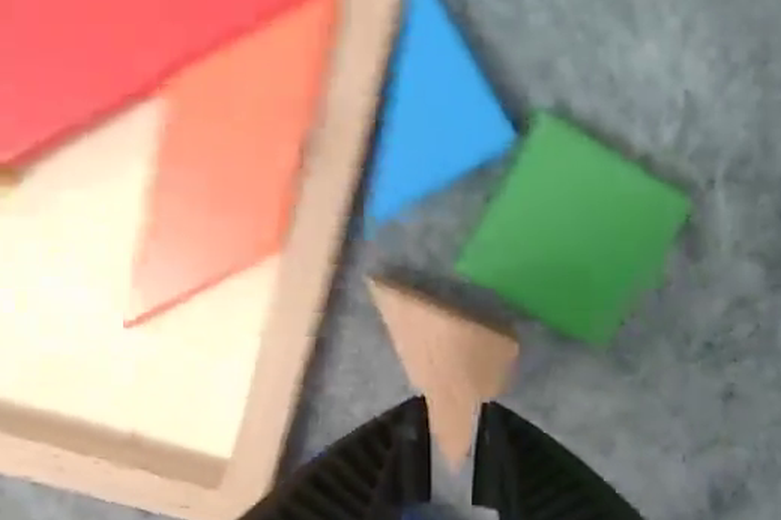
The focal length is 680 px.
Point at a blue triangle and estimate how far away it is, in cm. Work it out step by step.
Pixel: (430, 110)
Endpoints: (386, 102), (513, 126)
Span in pixels = sqrt((513 - 386)^2 + (126 - 102)^2) = 129 px
Actual span ≈ 2.4 cm
Distance from the camera = focal length * actual span / span in pixels = 680 * 2.4 / 129 = 12.7 cm
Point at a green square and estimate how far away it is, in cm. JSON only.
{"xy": [575, 226], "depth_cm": 13.3}
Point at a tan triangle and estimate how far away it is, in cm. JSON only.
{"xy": [439, 346], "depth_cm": 13.8}
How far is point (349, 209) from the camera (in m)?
0.14
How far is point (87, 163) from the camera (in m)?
0.13
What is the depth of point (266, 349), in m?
0.14
